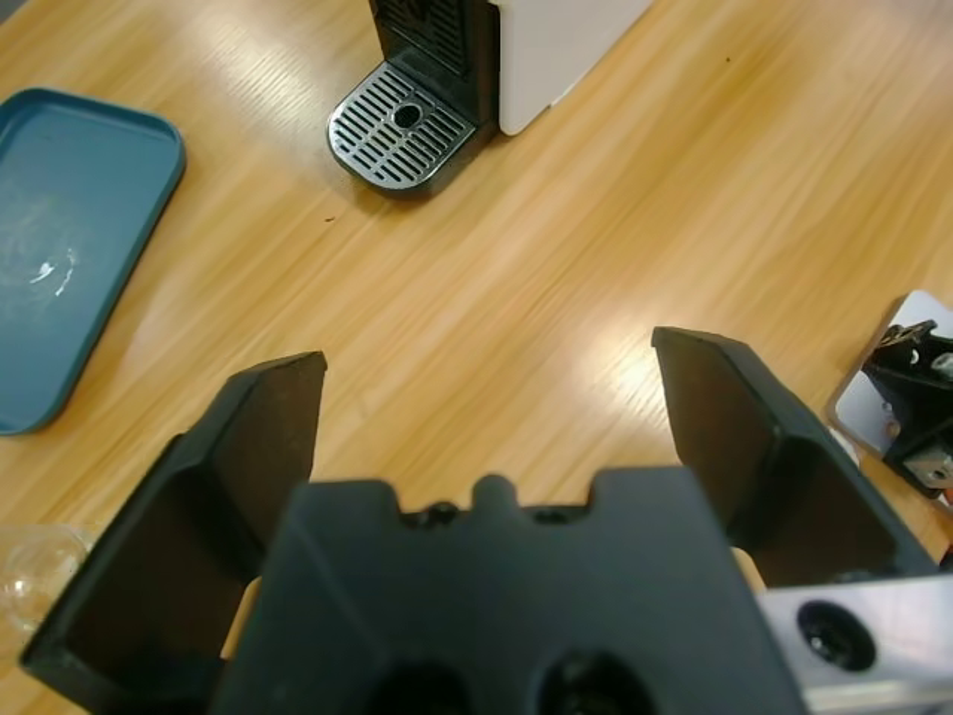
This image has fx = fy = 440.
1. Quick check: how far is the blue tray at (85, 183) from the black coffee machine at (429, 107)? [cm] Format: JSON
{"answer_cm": 25.4}
